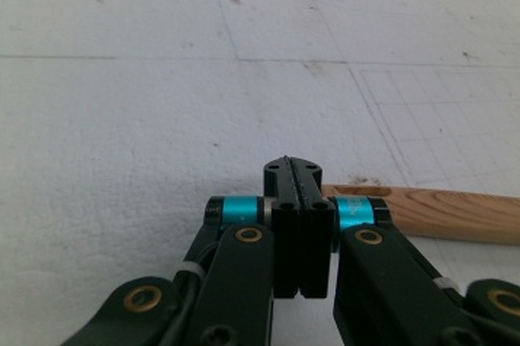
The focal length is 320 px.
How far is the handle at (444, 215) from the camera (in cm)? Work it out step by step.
Physical span ≈ 1.8 cm
Edges: (443, 237), (447, 191)
Span in pixels = √((447 − 443)² + (237 − 191)²) = 46 px
Depth = focal length × physical span / span in pixels = 320 × 1.8 / 46 = 12.5 cm
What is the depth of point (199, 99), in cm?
13.7
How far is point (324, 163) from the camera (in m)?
0.138
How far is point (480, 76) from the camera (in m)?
0.212
